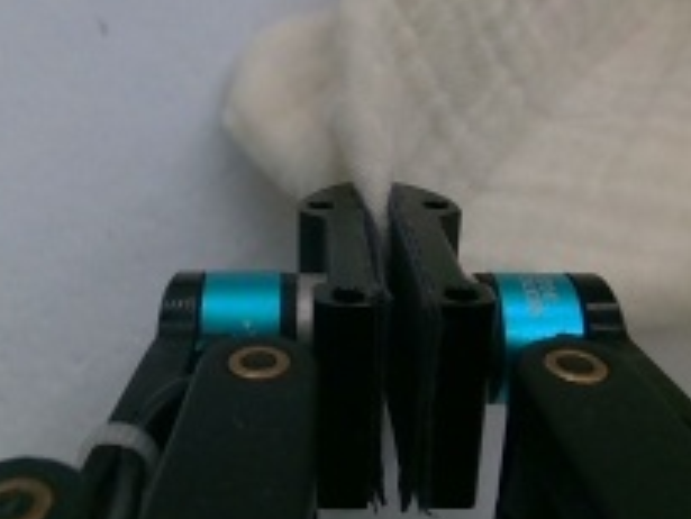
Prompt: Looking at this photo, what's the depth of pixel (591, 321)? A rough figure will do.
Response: 3in

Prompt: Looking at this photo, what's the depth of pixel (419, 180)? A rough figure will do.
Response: 4in

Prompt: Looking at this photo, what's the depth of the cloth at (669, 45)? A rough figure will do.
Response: 6in

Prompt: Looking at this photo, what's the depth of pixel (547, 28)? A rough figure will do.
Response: 5in

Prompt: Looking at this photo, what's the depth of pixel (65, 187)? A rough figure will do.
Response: 5in

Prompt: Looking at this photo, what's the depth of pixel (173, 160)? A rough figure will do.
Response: 5in

